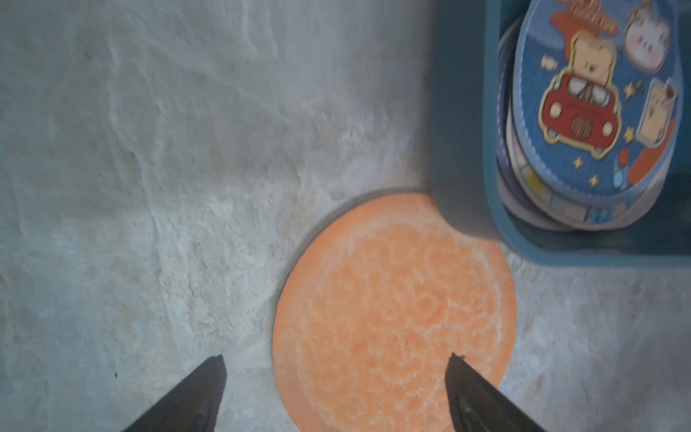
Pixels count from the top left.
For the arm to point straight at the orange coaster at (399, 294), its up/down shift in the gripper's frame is 51 mm down.
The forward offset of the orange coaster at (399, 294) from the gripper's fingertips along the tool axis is 89 mm.
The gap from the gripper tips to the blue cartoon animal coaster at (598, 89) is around 260 mm.
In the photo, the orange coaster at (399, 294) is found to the right of the gripper.
